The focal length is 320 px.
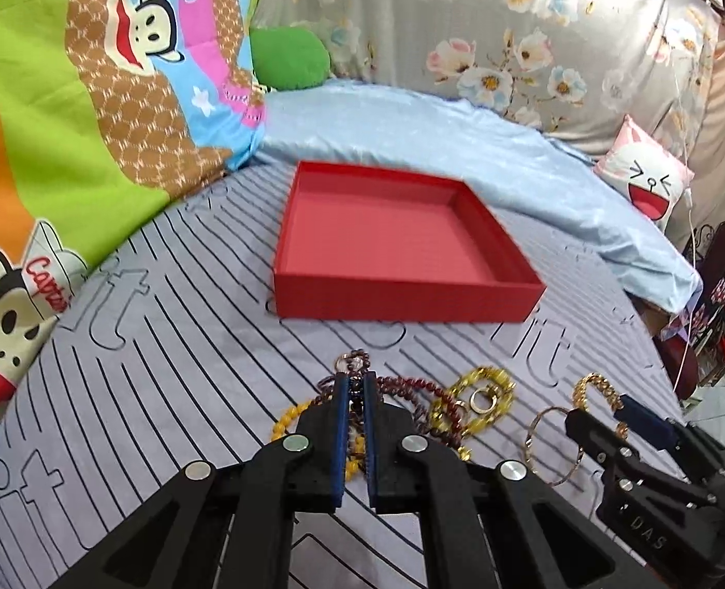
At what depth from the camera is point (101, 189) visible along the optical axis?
0.256 m

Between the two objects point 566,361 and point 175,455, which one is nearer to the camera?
point 175,455

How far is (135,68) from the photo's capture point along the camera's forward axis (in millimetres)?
268

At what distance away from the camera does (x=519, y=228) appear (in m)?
0.455

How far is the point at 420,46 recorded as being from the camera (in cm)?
89.4

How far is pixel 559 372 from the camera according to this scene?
0.255 meters

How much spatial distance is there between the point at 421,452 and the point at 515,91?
1.346m

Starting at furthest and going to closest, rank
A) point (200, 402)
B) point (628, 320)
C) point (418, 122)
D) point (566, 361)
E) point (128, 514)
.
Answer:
point (418, 122), point (628, 320), point (566, 361), point (200, 402), point (128, 514)

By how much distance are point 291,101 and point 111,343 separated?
0.776m

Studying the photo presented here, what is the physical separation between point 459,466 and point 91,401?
0.244m

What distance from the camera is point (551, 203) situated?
506mm

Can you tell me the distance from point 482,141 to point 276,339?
29.85 inches

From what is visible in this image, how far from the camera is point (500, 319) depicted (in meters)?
0.285

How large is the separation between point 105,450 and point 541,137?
1429 mm

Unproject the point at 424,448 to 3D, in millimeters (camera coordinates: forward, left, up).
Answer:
(69, -15, -37)

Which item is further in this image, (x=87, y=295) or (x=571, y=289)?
(x=571, y=289)

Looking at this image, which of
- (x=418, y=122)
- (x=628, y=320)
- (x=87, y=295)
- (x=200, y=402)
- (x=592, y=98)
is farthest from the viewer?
(x=592, y=98)

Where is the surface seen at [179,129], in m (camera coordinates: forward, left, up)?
(0.367, 0.268, 0.245)

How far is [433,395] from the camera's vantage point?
22.6 cm

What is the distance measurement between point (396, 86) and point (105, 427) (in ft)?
4.276

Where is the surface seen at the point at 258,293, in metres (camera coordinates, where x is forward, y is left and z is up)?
(0.272, 0.092, 0.001)

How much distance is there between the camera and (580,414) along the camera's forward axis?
0.443 feet

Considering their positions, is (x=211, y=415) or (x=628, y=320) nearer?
(x=211, y=415)
